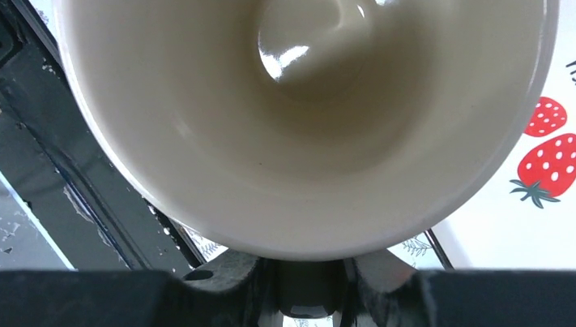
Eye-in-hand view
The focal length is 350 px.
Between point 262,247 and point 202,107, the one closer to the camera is point 262,247.
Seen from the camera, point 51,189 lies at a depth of 0.37 m.
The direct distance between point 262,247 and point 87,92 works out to 0.05 m.
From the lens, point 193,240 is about 0.36 m away.
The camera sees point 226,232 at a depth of 0.08 m.
